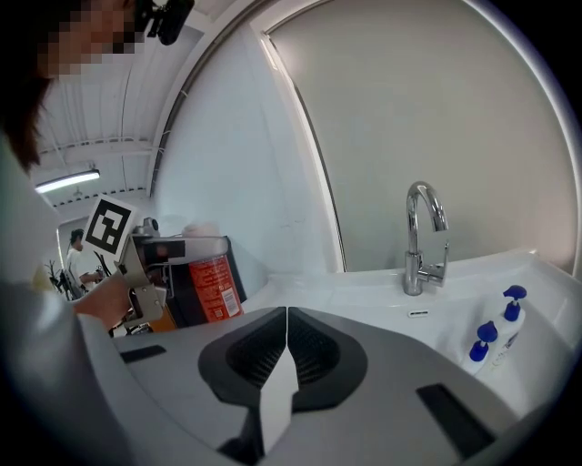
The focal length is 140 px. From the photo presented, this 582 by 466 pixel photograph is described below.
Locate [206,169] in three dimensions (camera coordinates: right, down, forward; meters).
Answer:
(-0.531, -0.424, 0.752)

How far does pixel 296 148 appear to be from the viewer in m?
0.42

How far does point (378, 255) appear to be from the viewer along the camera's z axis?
1.585ft

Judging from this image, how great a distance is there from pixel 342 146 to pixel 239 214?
54.6 cm

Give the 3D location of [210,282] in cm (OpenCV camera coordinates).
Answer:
(-11.1, 6.5, 17.1)

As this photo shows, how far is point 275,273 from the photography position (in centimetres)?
59.4

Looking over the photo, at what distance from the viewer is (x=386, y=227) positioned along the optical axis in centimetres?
45.0

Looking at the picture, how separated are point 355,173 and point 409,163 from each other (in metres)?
0.21

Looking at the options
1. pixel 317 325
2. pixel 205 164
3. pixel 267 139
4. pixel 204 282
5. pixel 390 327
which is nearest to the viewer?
pixel 317 325

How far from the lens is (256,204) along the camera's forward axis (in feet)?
1.86

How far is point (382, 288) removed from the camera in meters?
0.33

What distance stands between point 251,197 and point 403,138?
2.115 feet

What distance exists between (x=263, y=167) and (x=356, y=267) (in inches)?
22.11

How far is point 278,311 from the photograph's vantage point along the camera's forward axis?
0.10 meters

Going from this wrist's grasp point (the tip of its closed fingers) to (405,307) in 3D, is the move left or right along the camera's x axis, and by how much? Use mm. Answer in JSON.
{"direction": "right", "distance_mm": 278}

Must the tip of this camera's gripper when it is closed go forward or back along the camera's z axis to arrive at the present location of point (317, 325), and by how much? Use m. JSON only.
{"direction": "back", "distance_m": 0.033}

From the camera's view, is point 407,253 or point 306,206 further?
point 306,206

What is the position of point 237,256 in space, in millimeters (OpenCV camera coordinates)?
(-287, 113, 728)

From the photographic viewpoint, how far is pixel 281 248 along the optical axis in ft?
1.79

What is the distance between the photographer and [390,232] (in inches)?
17.54

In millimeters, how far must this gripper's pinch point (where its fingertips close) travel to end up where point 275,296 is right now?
393

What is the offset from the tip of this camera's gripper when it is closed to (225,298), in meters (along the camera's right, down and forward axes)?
(-0.086, 0.039, 0.073)

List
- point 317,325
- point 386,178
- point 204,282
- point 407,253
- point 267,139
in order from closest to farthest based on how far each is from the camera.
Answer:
1. point 317,325
2. point 204,282
3. point 407,253
4. point 386,178
5. point 267,139

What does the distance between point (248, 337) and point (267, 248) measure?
529mm

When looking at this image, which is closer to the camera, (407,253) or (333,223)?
(407,253)

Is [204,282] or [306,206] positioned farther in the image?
[306,206]

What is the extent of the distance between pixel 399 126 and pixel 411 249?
45.5 cm
